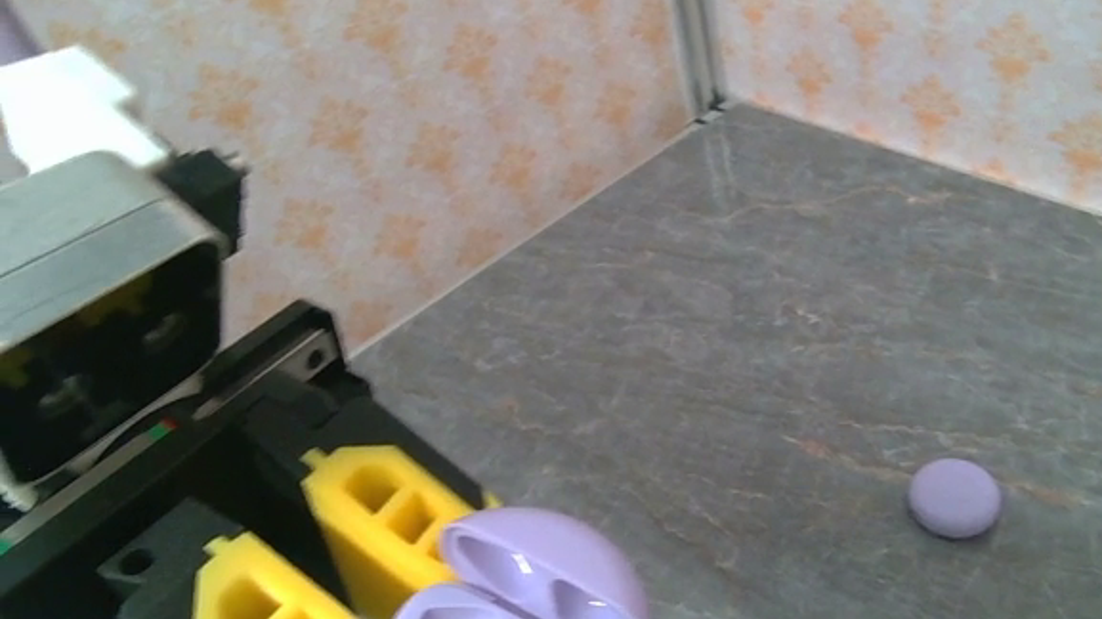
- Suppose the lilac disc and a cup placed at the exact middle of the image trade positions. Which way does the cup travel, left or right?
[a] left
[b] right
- b
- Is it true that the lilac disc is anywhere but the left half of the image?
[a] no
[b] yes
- b
